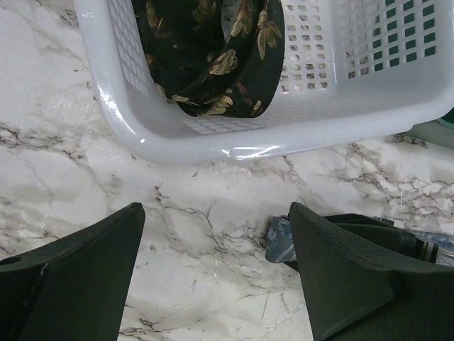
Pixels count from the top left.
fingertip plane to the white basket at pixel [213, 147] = 1 inch
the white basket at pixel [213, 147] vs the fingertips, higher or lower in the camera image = higher
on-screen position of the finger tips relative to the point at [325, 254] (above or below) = above
